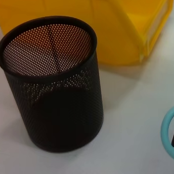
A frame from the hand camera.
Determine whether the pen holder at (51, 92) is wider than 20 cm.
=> no
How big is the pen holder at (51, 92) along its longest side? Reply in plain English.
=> From one end to the other, the pen holder at (51, 92) is roughly 13.0 cm.
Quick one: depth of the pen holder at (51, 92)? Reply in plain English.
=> The camera sees the pen holder at (51, 92) at a depth of 24.9 cm.
